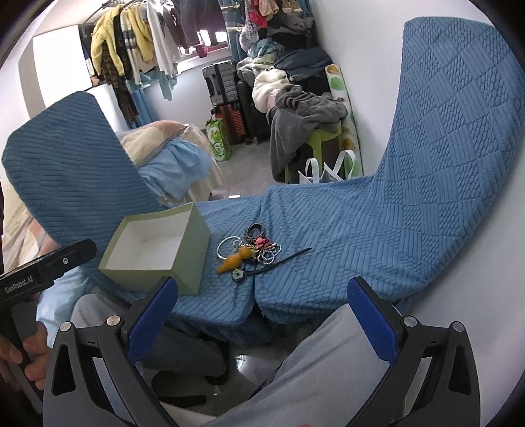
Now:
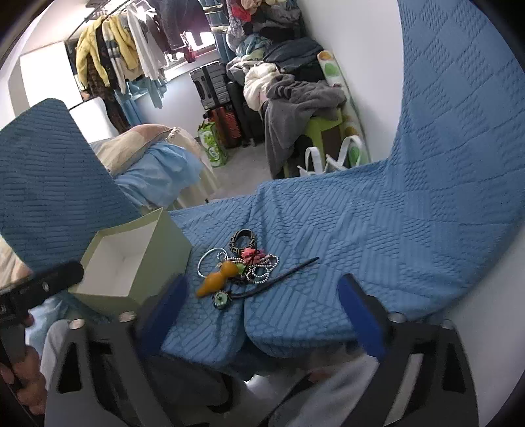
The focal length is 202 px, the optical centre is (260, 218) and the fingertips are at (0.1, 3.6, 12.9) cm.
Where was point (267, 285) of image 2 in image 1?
[272, 265]
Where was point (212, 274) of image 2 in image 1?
[231, 256]
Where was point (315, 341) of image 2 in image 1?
[305, 307]
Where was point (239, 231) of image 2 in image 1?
[251, 224]
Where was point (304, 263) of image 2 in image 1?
[300, 252]
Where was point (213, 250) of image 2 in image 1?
[230, 238]
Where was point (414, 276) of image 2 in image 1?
[382, 268]
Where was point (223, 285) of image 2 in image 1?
[239, 264]
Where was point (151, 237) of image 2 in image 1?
[186, 225]
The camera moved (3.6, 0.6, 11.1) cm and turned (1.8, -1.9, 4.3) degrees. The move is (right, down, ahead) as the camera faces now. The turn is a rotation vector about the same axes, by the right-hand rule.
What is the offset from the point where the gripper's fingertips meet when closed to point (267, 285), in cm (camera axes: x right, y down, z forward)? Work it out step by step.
In image 1: (272, 265)
Lens distortion: small
Without the rotation = (272, 265) rotated by (-1.8, 1.9, -4.3) degrees = (283, 271)
Parallax in x = 283 - 267 = 16 px
Pixels from centre = 283 - 260 = 23 px
Depth = (focal length * move right - pixels from centre * move ahead) / parallax = (202 * 3.6 - 23 * 11.1) / 16 = (727.2 - 255.3) / 16 = 471.9 / 16 = 29.5 cm
Right of the camera ≈ 1.1 cm
Down from the camera ≈ 10.1 cm
Offset = (right, down, depth) - fingertips = (1.1, 10.1, 29.5) - (0.1, 3.6, 12.9) = (1.0, 6.5, 16.6) cm
Between the fingers? no
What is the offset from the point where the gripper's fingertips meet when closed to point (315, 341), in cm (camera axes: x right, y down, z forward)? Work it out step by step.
In image 1: (305, 307)
Lens distortion: too large to triangulate
Depth ≈ 22.7 cm
Right of the camera ≈ 7.3 cm
Down from the camera ≈ 16.4 cm
Offset = (right, down, depth) - fingertips = (7.3, 16.4, 22.7) - (0.1, 3.6, 12.9) = (7.2, 12.8, 9.8) cm
Between the fingers? no
